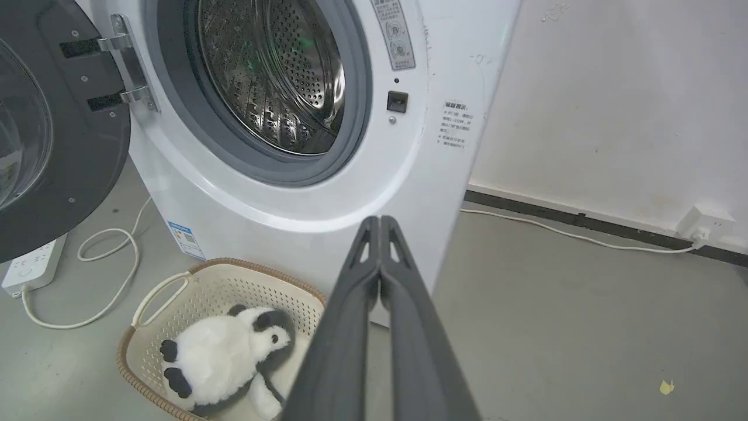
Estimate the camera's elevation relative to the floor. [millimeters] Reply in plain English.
The camera is at 602 mm.
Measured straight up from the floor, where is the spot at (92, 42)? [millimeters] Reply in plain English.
It's 519 mm up.
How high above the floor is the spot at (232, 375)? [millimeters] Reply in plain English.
Its height is 105 mm.
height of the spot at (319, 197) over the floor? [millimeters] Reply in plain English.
It's 315 mm up.
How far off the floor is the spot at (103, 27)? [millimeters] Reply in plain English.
It's 531 mm up.
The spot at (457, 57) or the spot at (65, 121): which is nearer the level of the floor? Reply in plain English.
It's the spot at (65, 121).
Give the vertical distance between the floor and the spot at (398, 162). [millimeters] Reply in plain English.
It's 408 mm up.
